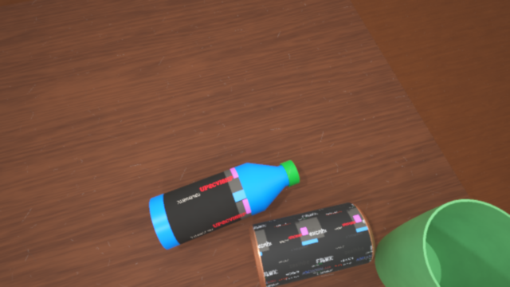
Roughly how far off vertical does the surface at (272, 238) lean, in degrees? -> 71
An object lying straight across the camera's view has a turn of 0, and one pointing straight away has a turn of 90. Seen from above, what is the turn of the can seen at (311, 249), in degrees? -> 13
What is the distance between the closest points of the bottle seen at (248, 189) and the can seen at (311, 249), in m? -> 0.011
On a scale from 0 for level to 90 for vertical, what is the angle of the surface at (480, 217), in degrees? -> 89
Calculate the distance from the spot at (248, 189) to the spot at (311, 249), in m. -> 0.090
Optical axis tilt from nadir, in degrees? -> 25
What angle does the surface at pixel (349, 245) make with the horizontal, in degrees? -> 22
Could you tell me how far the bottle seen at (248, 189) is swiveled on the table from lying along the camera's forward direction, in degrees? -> 68
